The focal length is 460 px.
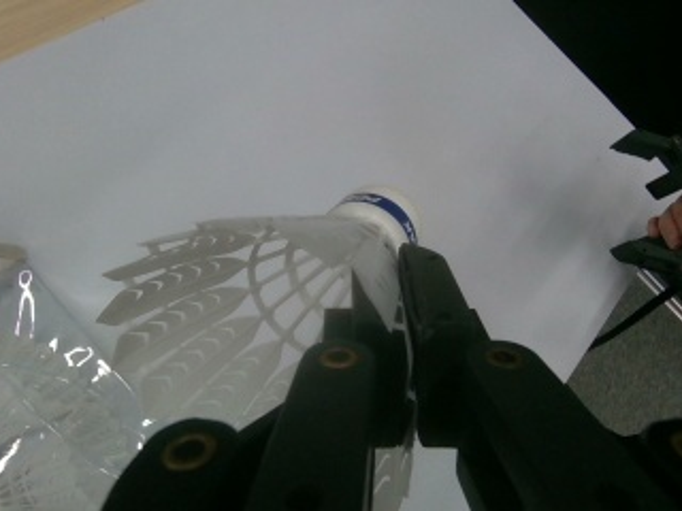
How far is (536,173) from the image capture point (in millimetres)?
472

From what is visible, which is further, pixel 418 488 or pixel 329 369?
pixel 418 488

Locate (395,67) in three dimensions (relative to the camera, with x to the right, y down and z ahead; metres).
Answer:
(0.054, -0.188, 0.459)

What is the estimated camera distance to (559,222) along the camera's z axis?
46.2 cm

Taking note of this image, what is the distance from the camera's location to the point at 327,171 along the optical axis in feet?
1.325

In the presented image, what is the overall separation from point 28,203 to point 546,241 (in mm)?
440

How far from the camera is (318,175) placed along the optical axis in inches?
15.75

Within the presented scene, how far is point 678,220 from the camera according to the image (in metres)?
0.381

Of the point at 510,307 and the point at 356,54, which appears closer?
the point at 510,307

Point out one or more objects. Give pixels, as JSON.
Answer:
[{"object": "shuttlecock", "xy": [325, 265]}]

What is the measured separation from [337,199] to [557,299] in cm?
23.0

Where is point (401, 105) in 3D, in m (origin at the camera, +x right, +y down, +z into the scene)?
(0.059, -0.146, 0.448)

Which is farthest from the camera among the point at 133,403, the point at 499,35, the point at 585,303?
the point at 499,35

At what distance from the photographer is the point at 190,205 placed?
1.183ft

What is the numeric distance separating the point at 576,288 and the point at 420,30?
30.7 centimetres

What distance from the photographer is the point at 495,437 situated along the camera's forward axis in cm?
6.0

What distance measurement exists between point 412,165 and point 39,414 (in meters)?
0.344

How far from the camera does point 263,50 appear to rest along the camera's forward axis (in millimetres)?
419
